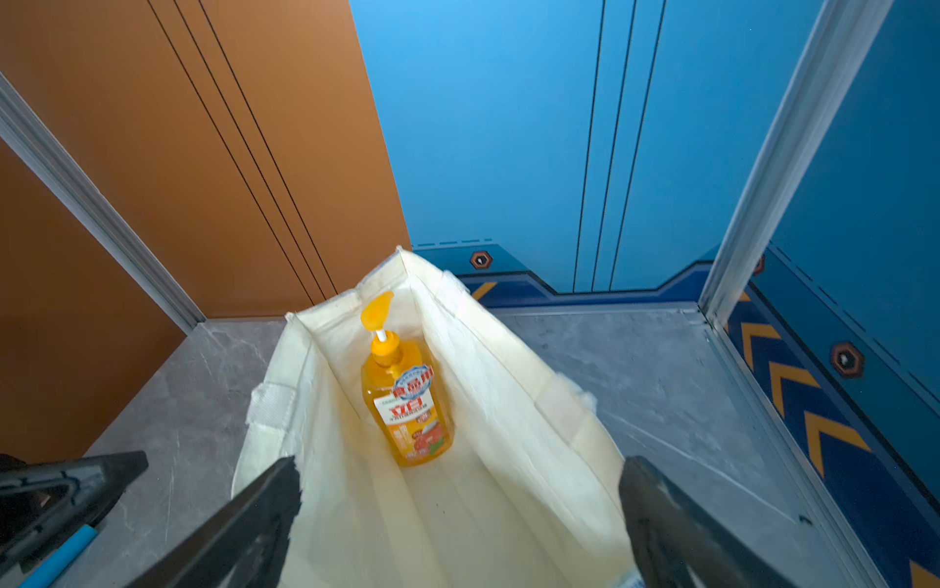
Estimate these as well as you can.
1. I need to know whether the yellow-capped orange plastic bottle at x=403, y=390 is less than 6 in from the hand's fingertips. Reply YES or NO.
NO
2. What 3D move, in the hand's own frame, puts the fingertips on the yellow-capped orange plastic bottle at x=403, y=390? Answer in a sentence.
The gripper should go 0.070 m left, 0.187 m down and 0.234 m forward.
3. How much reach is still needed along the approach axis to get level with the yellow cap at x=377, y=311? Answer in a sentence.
Only counting the approach direction, the yellow cap at x=377, y=311 is forward of the fingertip plane by 0.251 m.
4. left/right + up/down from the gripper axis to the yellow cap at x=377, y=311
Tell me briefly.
Shift 0.094 m left and 0.096 m down.
